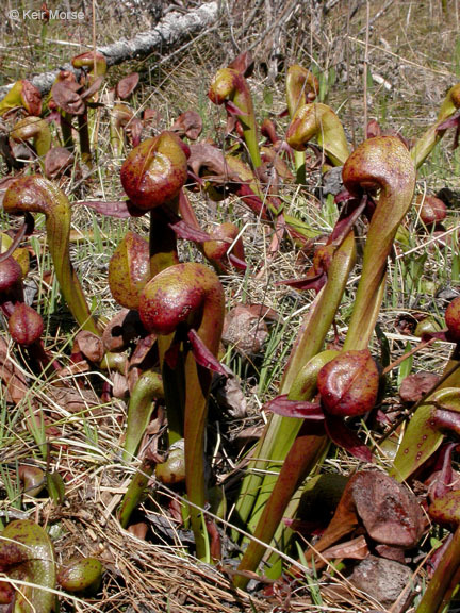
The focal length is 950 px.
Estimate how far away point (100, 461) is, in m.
1.250
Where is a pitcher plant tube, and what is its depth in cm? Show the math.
Pixel: (197, 348)
Opposite edges: (182, 265), (203, 554)
Apparent size = √((203 − 182)² + (554 − 265)²) = 290 px
True size ≈ 29.3 cm
Depth = focal length × true size / apparent size = 950 × 29.3 / 290 = 96.0 cm
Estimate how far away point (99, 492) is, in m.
1.205
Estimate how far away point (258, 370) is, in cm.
141.5
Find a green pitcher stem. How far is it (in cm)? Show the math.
Pixel: (296, 362)
Opposite edges: (241, 519), (351, 232)
Apparent size = √((351 − 241)² + (519 − 232)²) = 307 px
True size ≈ 35.0 cm
Depth = focal length × true size / apparent size = 950 × 35.0 / 307 = 108.3 cm
